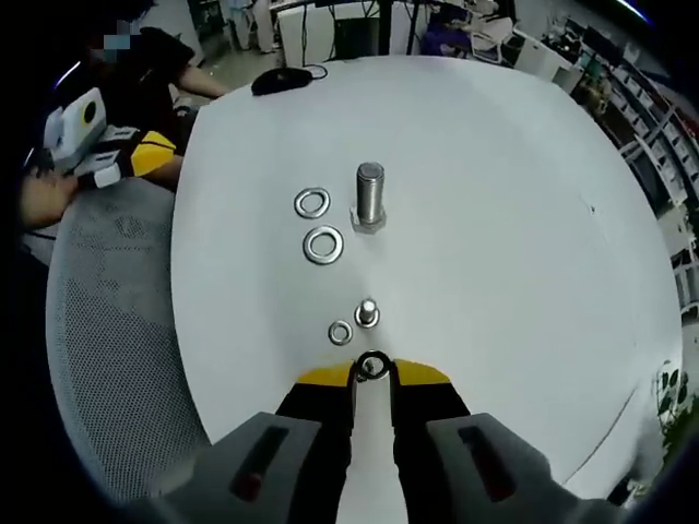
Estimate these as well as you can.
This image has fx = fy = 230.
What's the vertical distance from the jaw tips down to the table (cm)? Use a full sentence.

To bring its tips level with the table, the hand must descend 4.9 centimetres.

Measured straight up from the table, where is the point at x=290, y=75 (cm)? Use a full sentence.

Measured up from the table, the point at x=290, y=75 is at 2.4 centimetres.

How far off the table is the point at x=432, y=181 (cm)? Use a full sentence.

The point at x=432, y=181 is 0.0 centimetres above the table.

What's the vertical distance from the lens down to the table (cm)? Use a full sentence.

The camera is 18.8 centimetres above the table.

